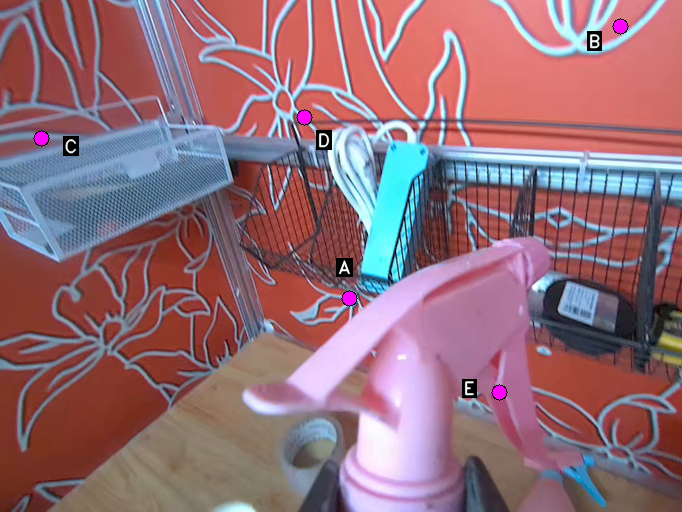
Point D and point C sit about 35.3 centimeters from each other.
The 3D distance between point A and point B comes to 53.2 centimeters.
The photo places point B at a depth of 30.4 centimeters.
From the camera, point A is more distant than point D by 12.9 centimeters.
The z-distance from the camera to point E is 11.1 centimeters.
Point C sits 59.7 centimeters from the camera.
